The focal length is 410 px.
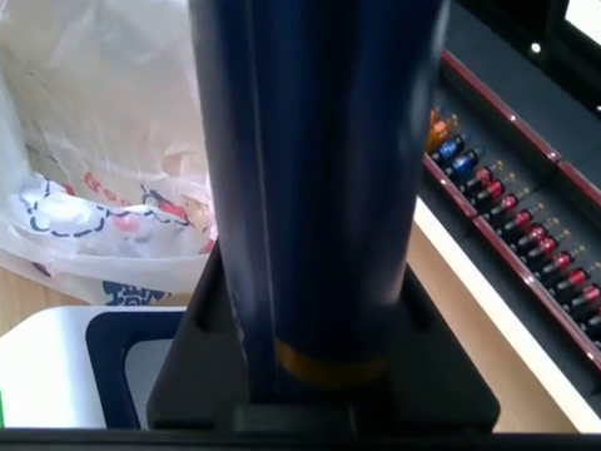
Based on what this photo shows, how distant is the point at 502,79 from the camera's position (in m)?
2.387

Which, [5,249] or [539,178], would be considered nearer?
[5,249]

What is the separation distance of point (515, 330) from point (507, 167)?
6.559 ft

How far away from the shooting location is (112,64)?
0.351 m

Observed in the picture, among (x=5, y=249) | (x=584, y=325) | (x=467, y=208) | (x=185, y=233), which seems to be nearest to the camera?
(x=5, y=249)

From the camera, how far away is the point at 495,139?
2.248m

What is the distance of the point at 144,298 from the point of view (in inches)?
9.02

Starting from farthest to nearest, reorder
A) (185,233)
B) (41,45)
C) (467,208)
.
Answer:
(467,208) > (41,45) > (185,233)

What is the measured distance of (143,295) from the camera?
227 millimetres

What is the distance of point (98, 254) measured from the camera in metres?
0.183

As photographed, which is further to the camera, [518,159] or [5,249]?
[518,159]

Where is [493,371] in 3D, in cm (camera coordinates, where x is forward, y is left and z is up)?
(46.5, -20.9, -16.0)

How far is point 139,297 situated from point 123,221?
5.5 centimetres

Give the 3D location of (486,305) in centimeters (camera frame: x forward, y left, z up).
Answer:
(41.8, -18.0, -7.9)

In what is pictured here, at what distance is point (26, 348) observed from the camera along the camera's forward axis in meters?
0.116

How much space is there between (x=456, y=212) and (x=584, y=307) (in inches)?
26.58

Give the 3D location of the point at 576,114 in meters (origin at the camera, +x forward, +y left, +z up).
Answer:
(2.190, -1.389, 0.562)

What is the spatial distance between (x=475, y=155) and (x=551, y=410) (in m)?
2.018

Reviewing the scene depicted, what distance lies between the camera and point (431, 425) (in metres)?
0.066

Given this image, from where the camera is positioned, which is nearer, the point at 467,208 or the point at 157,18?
the point at 157,18

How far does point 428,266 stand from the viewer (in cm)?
51.7

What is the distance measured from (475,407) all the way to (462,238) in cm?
221.1

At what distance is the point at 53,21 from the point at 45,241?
236 mm
